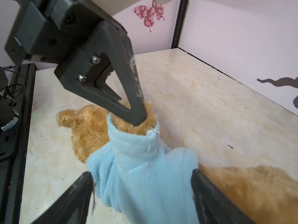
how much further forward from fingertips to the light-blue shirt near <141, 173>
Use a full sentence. Projected onto the approach axis, the distance from the fingertips to the light-blue shirt near <141, 173> comes to 1.4 cm.
